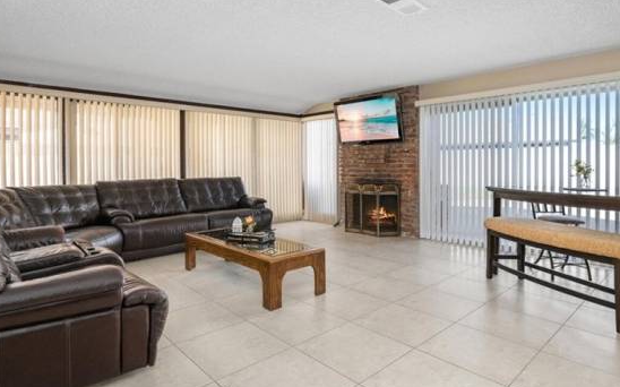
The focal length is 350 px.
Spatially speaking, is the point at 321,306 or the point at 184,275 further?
the point at 184,275

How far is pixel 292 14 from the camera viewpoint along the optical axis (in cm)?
307

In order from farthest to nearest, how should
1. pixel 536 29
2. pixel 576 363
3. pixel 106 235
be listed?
pixel 106 235 → pixel 536 29 → pixel 576 363

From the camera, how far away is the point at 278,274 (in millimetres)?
3088

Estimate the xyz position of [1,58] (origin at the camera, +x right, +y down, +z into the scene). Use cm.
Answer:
(-370, -163, 418)

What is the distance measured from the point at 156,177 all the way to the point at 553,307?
19.3 feet

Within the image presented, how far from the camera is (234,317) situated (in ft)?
9.66

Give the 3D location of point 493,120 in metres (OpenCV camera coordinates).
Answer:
(2.68, -1.08, 5.08)

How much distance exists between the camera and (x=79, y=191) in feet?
16.0

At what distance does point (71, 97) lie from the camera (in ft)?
17.5

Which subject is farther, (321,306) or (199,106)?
(199,106)

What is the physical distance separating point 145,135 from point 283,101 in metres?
2.64

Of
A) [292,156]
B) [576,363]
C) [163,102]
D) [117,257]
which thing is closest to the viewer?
[576,363]

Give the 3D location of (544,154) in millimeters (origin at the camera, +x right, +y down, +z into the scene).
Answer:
(3092, -528, 4611)

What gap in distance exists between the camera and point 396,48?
402cm

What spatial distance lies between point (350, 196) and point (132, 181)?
12.3 feet

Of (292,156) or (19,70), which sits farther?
(292,156)

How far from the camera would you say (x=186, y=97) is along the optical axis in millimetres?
6402

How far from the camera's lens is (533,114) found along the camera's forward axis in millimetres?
4689

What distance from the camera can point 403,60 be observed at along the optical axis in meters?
4.51

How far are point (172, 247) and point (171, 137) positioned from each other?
7.87ft

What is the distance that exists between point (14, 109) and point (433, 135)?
626cm

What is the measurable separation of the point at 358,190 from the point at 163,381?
498 centimetres
